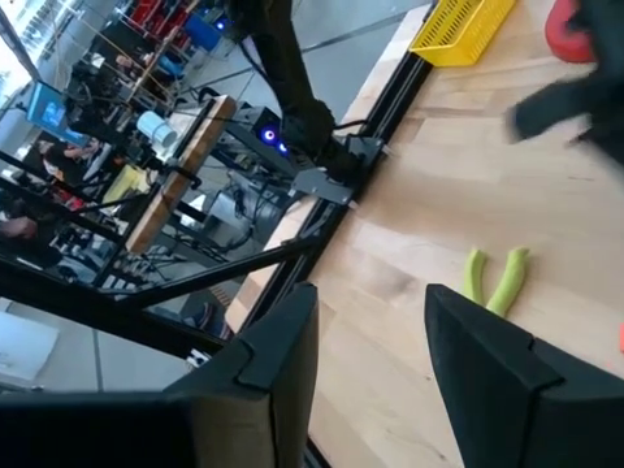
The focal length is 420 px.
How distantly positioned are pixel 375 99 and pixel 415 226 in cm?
34.5

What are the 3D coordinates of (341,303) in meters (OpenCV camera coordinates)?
(0.042, 0.098, 0.594)

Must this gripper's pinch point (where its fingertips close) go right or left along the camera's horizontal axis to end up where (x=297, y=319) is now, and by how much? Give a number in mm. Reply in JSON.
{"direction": "left", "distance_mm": 20}

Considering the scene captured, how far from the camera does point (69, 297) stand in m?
0.539

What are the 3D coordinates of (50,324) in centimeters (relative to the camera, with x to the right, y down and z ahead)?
(-319.2, 110.7, 534.1)

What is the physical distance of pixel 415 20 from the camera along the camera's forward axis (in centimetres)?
82.6

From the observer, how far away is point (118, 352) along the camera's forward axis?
3860 millimetres

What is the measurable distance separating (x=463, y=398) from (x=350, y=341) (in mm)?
477

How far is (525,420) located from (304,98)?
55.8cm

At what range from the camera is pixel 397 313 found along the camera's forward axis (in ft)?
1.654

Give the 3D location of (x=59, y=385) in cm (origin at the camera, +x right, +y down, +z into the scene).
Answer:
(-275.3, 165.8, 476.9)

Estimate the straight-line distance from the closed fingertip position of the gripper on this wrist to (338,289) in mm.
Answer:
509

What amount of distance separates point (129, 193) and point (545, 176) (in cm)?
204.5

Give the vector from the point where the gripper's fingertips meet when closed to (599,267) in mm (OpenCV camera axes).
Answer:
(234, 11, 243)

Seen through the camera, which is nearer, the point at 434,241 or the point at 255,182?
the point at 434,241

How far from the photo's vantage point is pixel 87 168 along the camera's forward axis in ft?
10.960

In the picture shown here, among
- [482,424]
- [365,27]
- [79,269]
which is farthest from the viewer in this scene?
[365,27]

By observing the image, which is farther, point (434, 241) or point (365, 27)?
point (365, 27)

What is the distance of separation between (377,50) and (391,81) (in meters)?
2.422

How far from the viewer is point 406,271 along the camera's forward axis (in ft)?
1.729

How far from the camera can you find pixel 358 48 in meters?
3.177

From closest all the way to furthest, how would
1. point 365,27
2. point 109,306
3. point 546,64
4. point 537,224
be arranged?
1. point 537,224
2. point 546,64
3. point 109,306
4. point 365,27

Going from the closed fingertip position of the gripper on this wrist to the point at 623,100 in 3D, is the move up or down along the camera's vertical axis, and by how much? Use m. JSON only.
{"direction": "up", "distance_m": 0.093}

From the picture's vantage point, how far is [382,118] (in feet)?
2.362

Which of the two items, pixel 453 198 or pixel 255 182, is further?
pixel 255 182

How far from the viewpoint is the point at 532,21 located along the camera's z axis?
22.29 inches

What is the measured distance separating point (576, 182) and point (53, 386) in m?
5.790
